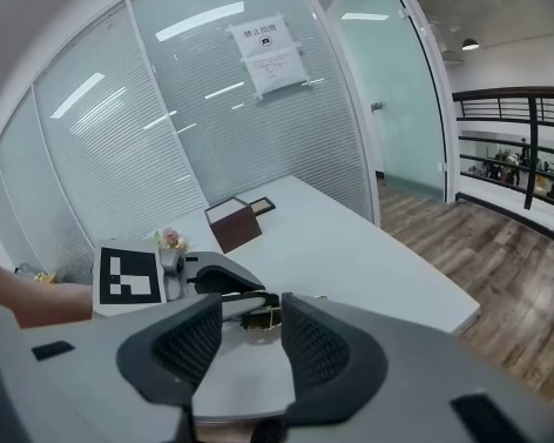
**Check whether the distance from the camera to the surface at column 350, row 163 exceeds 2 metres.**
No.

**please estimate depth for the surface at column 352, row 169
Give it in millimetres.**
Approx. 1137 millimetres.

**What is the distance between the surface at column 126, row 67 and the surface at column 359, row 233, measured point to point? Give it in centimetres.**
Approx. 145 centimetres.

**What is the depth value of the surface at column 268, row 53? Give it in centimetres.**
Approx. 76 centimetres.

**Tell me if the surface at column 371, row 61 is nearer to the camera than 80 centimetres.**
No.

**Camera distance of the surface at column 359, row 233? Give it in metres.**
Approx. 0.38 metres.

